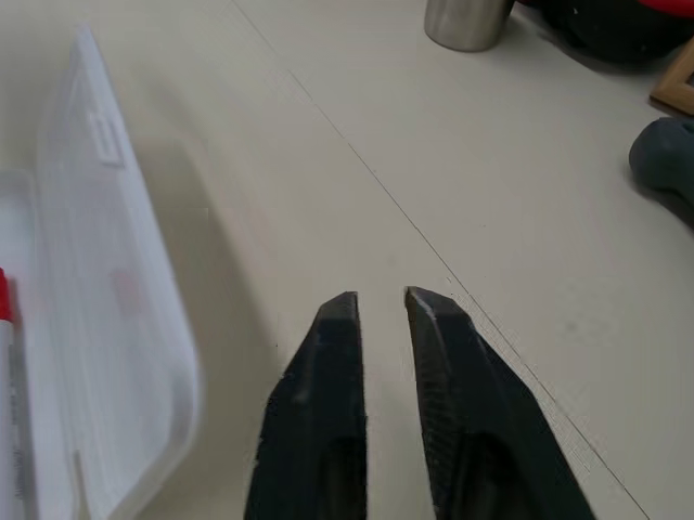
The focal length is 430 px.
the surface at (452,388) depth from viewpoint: 65mm
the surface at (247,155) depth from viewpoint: 271mm
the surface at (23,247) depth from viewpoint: 215mm
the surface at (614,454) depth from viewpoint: 187mm
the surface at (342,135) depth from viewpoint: 292mm
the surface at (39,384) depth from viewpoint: 179mm
